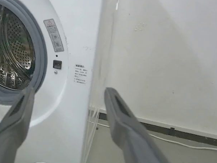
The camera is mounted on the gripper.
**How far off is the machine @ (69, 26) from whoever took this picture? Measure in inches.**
15

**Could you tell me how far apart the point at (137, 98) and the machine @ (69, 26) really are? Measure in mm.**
693

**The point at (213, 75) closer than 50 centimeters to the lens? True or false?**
False.

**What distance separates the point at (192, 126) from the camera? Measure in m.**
1.03

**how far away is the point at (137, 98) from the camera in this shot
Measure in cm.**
100

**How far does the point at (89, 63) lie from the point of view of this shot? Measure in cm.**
41

